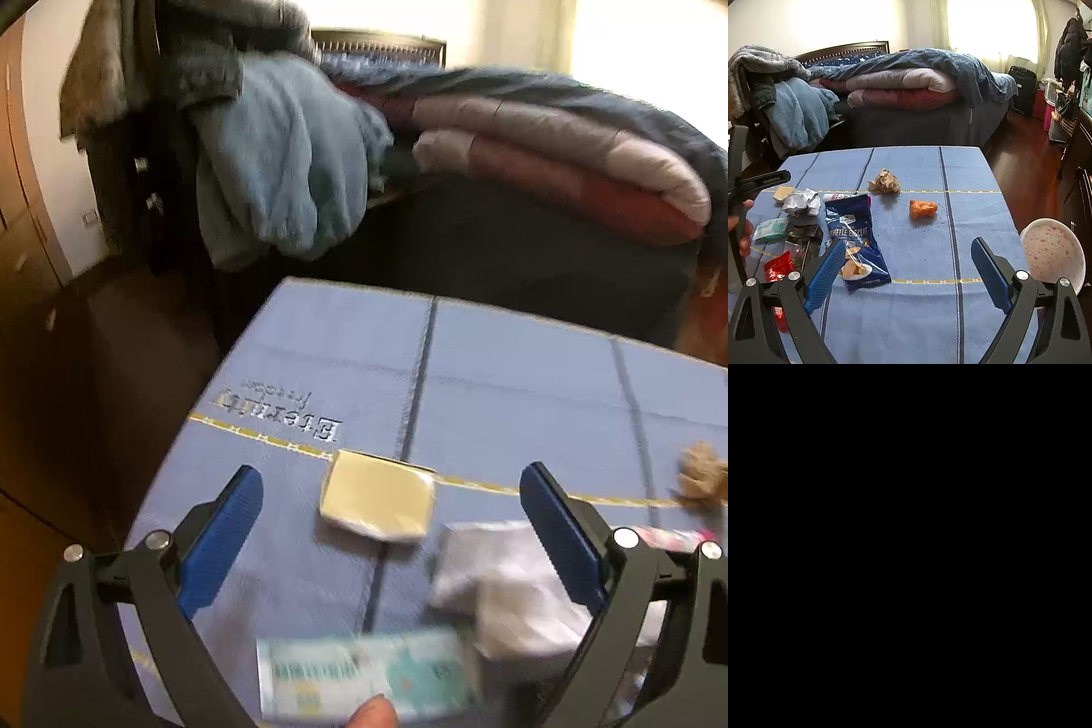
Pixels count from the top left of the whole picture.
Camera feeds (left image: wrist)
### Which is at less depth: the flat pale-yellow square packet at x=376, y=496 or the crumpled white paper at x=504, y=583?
the crumpled white paper

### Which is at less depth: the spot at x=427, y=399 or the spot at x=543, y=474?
the spot at x=543, y=474

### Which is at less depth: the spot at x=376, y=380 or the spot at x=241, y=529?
the spot at x=241, y=529

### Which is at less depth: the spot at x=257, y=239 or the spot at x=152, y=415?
the spot at x=257, y=239

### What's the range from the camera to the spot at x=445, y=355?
Close to 23.9cm.

